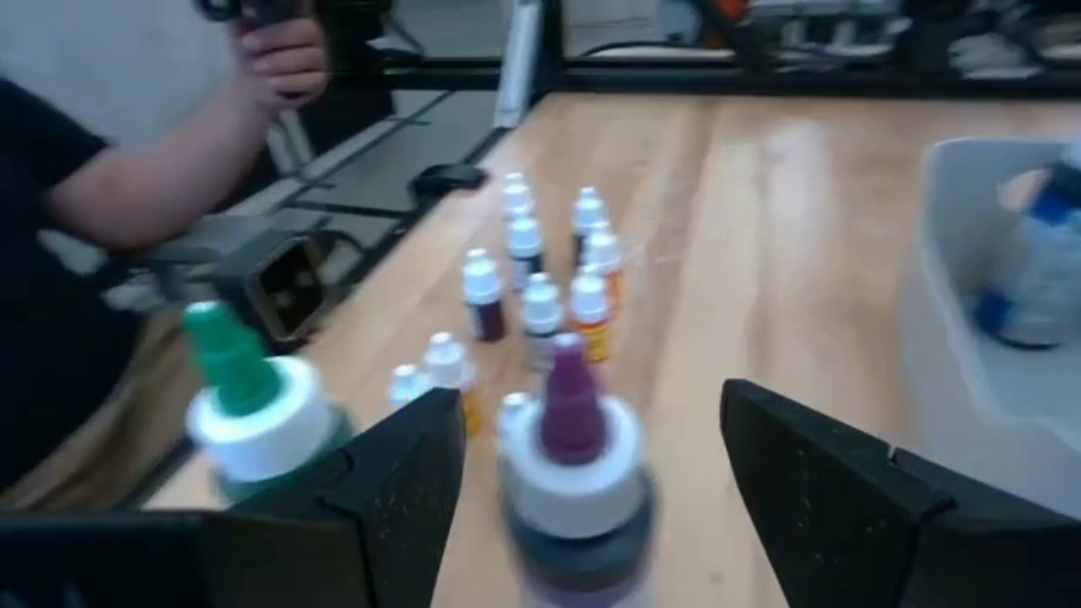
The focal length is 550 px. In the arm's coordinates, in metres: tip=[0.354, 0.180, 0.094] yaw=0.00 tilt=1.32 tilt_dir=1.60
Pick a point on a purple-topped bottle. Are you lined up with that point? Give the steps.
Purple-topped bottle: pixel (571, 456)
Where the gripper would land, going straight down: (598, 431)
Gap right in the picture ≈ -0.006 m
Gap up in the picture ≈ -0.001 m
Picture right, in the arm's axes = (cos(yaw), sin(yaw)) = (cos(0.00), sin(0.00)) = (1.000, 0.000)
Picture up, in the arm's axes = (-sin(yaw), cos(yaw)) = (0.000, 1.000)
Move = gap right × picture right + gap up × picture up = -0.006 × (1.000, 0.000) + (-0.001) × (0.000, 1.000) = (-0.006, -0.001) m
Target = tip + move = (0.354, 0.180) + (-0.006, -0.001) = (0.348, 0.179) m
Length of the move = √((-0.006)² + (-0.001)²) = 0.006 m
Lined up (within 0.02 m)? 0.006 < 0.02, so yes
